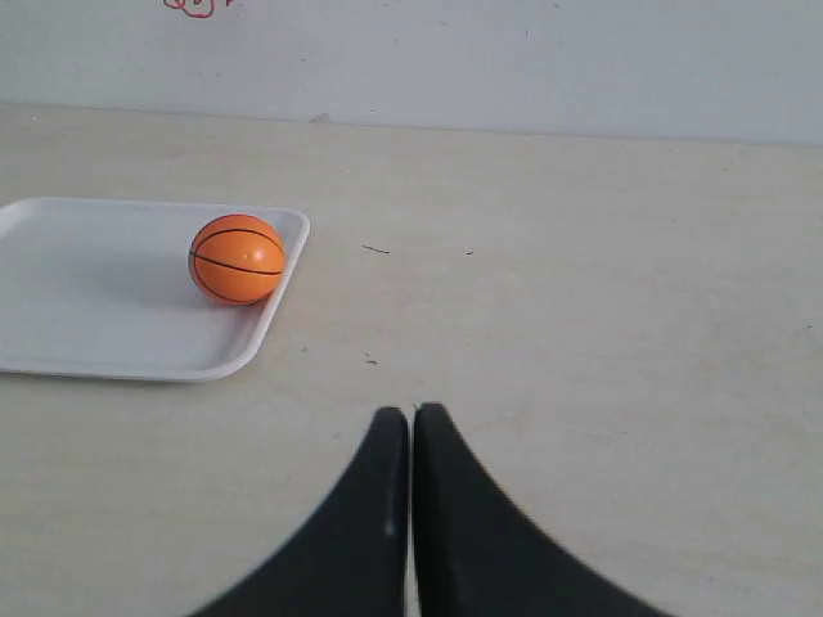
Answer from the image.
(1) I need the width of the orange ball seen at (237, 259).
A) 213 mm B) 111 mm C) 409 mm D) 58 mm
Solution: D)
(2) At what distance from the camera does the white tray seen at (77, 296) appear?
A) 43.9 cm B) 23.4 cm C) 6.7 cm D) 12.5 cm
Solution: A)
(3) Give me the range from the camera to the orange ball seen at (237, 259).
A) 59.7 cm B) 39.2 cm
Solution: B)
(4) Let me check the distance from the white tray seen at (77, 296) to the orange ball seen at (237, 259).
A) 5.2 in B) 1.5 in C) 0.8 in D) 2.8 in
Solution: A)
